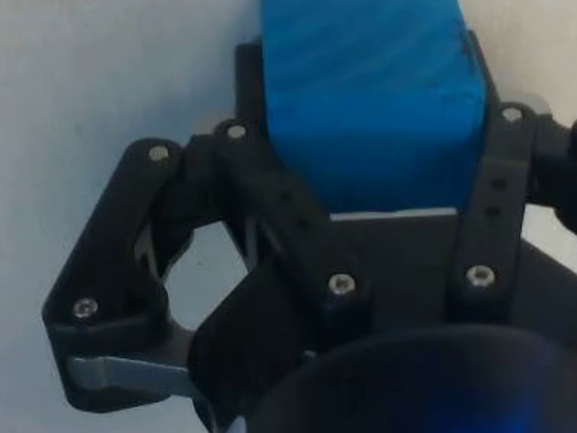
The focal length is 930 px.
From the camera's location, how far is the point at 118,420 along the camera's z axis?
383 mm

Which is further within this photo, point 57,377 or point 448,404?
point 57,377

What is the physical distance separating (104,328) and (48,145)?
0.463 feet

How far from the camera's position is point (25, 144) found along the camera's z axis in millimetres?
279

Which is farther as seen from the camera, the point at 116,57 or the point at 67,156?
the point at 67,156

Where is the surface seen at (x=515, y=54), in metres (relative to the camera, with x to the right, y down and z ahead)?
(0.062, -0.045, 0.259)

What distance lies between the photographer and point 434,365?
0.386 ft

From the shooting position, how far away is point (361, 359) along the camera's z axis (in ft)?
0.40

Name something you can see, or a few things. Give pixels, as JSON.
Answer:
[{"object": "blue cube", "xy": [367, 78]}]

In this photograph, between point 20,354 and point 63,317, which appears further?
point 20,354

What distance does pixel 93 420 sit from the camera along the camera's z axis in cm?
38.3

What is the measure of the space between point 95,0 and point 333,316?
143 millimetres

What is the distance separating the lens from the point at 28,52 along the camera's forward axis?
0.26m

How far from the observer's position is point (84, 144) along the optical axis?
27.9 centimetres

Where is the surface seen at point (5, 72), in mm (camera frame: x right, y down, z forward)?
(-80, -41, 260)

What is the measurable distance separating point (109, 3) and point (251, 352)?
13.9 centimetres

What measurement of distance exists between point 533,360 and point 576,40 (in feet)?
0.52

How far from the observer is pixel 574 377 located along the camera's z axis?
119mm
